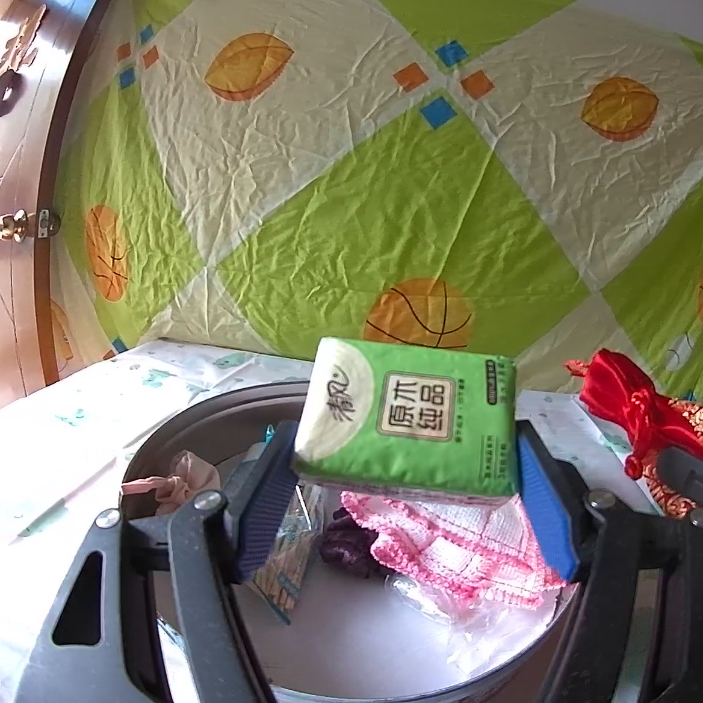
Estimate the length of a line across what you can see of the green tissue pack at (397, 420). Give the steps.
Real span ≈ 6.4 cm
Edge pixels: (304, 410), (514, 434)
Span in pixels = sqrt((514 - 304)^2 + (434 - 410)^2) = 211 px
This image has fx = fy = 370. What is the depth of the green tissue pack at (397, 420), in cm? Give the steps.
Distance from the camera = focal length * real span / span in pixels = 370 * 6.4 / 211 = 11.2 cm
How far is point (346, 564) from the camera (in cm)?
17.1
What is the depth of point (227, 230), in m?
0.469
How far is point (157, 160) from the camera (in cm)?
43.9
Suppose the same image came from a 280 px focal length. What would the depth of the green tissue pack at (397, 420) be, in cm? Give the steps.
Distance from the camera = focal length * real span / span in pixels = 280 * 6.4 / 211 = 8.5 cm
